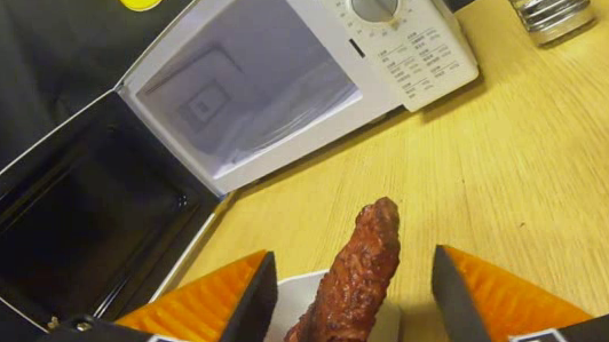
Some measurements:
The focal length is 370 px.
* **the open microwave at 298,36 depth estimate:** 13 inches
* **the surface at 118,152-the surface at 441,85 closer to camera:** the surface at 441,85
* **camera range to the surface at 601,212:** 6 inches
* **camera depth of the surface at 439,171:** 11 inches
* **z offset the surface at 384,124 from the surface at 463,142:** 4 inches
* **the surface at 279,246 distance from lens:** 14 inches
